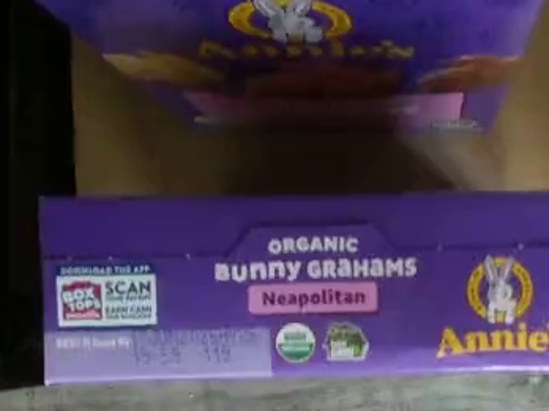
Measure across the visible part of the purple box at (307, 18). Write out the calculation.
Physical size ~ 13.1 cm
Edges: (60, 18), (535, 18)
Size in the image = 535 - 60 = 475 px
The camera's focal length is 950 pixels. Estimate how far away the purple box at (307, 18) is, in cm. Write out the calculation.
Depth = focal length * physical size / size in the image = 950 * 13.1 / 475 = 26.2 cm
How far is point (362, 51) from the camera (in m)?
0.290
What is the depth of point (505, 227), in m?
0.228
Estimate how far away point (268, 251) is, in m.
0.231
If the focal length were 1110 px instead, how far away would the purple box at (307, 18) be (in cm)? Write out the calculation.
Depth = focal length * physical size / size in the image = 1110 * 13.1 / 475 = 30.6 cm
